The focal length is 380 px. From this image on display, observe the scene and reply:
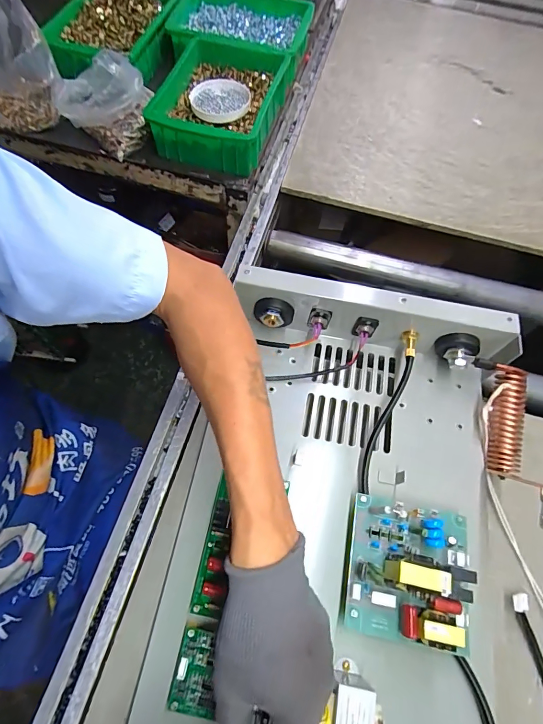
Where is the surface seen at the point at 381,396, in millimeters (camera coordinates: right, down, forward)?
(134, 42, 470)

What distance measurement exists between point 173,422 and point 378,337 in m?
0.278

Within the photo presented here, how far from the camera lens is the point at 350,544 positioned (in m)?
0.384

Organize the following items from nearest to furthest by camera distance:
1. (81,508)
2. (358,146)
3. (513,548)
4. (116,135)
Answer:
(513,548) < (81,508) < (116,135) < (358,146)

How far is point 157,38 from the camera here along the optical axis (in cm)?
68.8

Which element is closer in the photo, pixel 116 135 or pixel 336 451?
pixel 336 451

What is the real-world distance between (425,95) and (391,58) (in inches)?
4.67

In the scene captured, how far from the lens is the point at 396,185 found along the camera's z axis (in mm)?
649

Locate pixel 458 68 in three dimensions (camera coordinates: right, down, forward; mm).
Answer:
(386, -605, 805)

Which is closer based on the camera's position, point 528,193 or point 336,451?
point 336,451

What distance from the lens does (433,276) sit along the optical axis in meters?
0.600

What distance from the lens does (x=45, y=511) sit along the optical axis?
470 mm

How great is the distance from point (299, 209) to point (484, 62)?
1.675 ft

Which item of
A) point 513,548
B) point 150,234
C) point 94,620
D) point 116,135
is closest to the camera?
point 150,234

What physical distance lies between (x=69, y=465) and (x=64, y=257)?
13.47 inches

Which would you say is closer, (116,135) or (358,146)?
(116,135)

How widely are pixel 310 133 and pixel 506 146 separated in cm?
35.5

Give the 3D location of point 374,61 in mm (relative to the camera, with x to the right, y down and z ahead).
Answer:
(210, -613, 794)

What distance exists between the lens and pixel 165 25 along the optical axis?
0.680 meters

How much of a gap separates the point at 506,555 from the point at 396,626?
0.161 metres

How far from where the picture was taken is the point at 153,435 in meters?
0.455

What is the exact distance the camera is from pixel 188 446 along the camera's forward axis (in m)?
0.482

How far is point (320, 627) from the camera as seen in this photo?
0.266 metres
